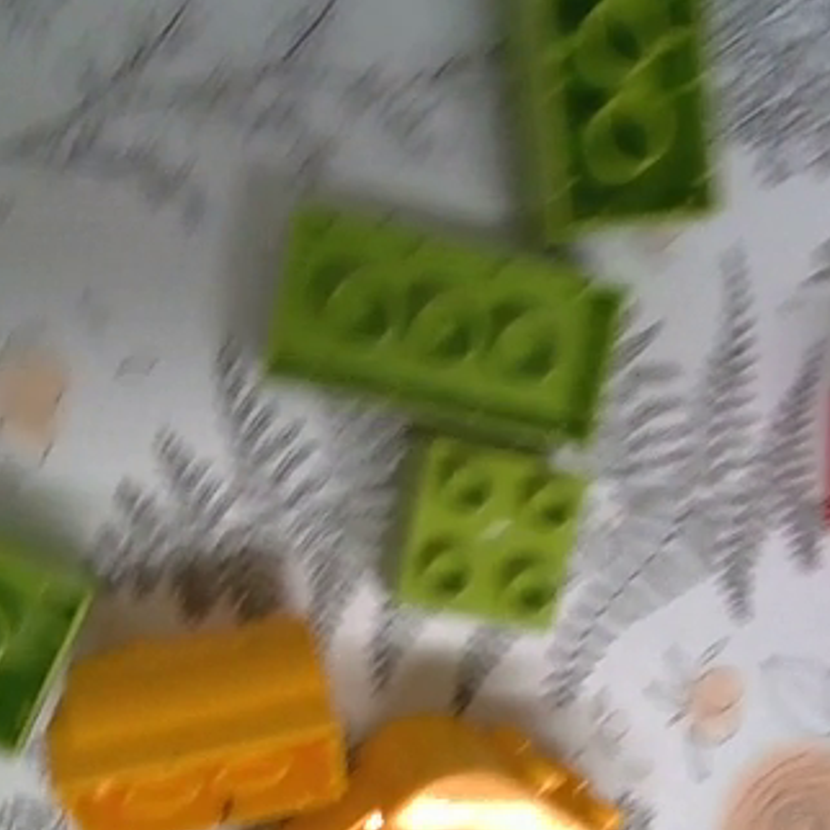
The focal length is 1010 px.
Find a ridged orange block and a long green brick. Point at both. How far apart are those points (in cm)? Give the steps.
Ridged orange block: at (194, 733), depth ~ 16.4 cm
Long green brick: at (444, 320), depth ~ 18.4 cm
Offset across the image ~ 8.3 cm
Depth offset = 18.4 - 16.4 = 2.0 cm
Total distance = sqrt(offset across the image**2 + depth offset**2) = sqrt(8.3**2 + 2.0**2) = 8.5 cm
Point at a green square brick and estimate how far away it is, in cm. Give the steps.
Location: (488, 529)
Opposite edges: (407, 517), (571, 553)
Apparent size = sqrt((571 - 407)**2 + (553 - 517)**2) = 168 px
Physical size ~ 3.2 cm
Distance = focal length * physical size / apparent size = 1010 * 3.2 / 168 = 19.2 cm
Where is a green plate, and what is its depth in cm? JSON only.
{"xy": [609, 63], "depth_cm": 17.3}
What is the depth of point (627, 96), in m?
0.173
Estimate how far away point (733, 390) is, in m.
0.210
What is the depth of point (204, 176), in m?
0.181
